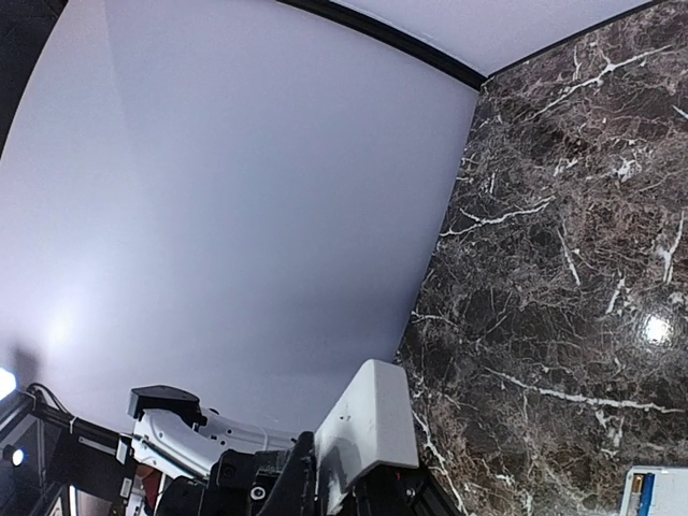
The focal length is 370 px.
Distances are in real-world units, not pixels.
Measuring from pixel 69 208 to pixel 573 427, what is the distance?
2.822 feet

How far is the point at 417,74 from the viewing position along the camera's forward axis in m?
0.71

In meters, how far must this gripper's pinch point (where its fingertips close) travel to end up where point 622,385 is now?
0.32

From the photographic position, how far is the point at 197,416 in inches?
16.77

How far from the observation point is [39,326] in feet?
1.96

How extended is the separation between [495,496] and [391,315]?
43.4cm

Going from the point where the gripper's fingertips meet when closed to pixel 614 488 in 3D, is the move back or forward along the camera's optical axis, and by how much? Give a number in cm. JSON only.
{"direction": "forward", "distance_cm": 12.2}

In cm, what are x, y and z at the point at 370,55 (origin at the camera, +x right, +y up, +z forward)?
(7.6, 42.5, 68.8)

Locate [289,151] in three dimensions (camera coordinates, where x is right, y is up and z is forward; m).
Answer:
(-0.083, 0.203, 0.671)

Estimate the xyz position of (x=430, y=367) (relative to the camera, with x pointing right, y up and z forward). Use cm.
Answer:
(16.1, -18.1, 58.4)

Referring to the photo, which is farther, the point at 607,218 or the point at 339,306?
the point at 339,306

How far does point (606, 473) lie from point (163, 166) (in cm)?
78.1

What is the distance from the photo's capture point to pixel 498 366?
0.43 meters

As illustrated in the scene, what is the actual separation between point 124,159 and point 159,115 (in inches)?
4.24

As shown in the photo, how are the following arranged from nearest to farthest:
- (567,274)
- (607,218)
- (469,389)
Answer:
(607,218) → (567,274) → (469,389)

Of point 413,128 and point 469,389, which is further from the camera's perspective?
point 413,128

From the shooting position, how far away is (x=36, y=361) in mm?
601

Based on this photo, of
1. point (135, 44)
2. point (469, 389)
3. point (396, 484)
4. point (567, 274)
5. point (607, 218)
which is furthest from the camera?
point (135, 44)

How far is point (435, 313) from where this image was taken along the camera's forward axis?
622 millimetres

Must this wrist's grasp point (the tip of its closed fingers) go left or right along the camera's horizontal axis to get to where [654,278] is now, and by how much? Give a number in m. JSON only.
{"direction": "right", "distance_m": 0.300}

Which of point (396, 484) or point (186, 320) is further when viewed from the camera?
point (186, 320)

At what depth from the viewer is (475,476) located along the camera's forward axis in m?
0.39

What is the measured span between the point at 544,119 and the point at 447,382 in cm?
42.8

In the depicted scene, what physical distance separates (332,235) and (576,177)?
1.459 ft

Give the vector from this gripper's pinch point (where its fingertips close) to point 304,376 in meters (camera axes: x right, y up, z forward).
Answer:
(-0.059, -0.187, 0.627)

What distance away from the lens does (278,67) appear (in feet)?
2.13

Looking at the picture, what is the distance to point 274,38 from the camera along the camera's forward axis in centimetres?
64.1
